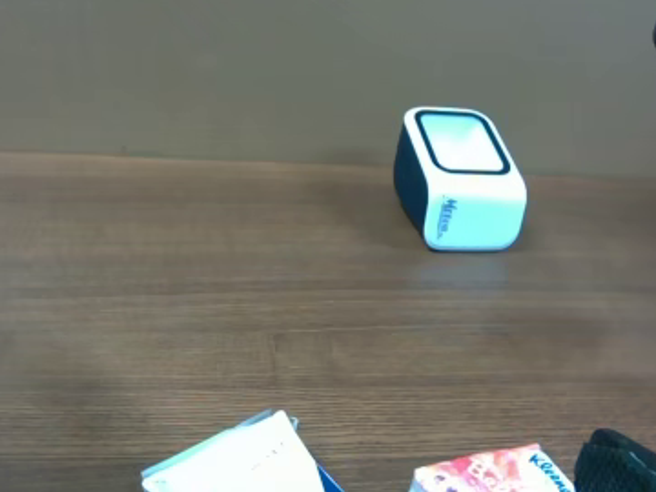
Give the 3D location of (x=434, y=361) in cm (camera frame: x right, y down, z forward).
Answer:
(6.8, 7.5, 39.0)

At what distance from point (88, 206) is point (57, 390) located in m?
0.220

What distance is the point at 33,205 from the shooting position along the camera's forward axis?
1.599 feet

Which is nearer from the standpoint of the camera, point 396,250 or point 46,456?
point 46,456

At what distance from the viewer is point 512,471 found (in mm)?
283

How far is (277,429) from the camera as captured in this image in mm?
279

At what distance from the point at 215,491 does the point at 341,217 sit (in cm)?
32.8

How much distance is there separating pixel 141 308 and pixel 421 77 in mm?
378

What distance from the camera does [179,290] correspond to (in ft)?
1.359

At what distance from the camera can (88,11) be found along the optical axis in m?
0.518

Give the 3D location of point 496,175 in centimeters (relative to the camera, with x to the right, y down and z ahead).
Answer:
(13.9, -5.8, 50.9)

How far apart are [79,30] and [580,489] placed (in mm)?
558

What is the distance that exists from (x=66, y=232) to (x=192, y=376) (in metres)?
0.194

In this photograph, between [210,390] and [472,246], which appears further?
[472,246]

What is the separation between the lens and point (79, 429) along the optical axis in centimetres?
29.9

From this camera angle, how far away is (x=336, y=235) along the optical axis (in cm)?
51.2

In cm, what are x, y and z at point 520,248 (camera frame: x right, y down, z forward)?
(16.8, 0.3, 53.8)

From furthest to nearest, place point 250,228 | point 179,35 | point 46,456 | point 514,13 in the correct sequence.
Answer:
point 514,13
point 179,35
point 250,228
point 46,456

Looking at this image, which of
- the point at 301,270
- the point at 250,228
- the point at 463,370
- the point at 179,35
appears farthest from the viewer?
the point at 179,35

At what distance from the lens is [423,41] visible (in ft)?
1.945

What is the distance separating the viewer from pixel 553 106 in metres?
0.659

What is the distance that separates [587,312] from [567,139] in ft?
0.934
